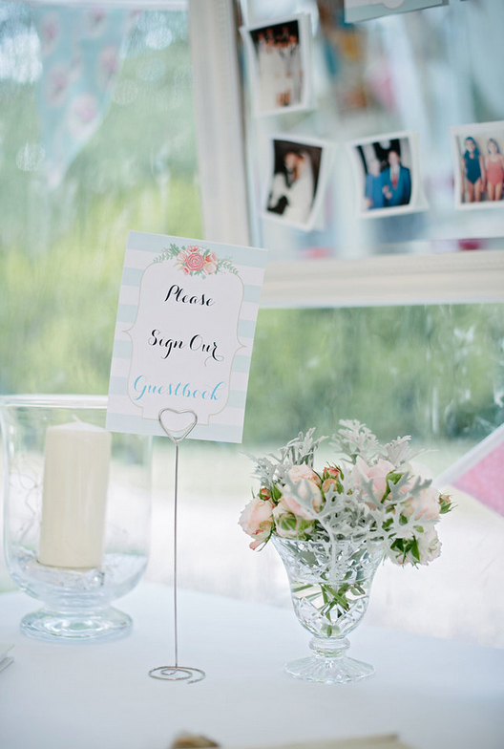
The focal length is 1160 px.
The distance between the lens and the white pillar candle at x=74, y=495 is 1.33 m.
The distance between the lens and the striped sign card at x=183, y=334 is 1.23 m.
The distance between the lens and the flower arrangement at x=347, y=496 is 1.13 m.
The distance between the lens and the metal sign stand at x=176, y=670 is 1.22 m.
The distance between the lens and the spot at x=133, y=91 is 1.76 m.
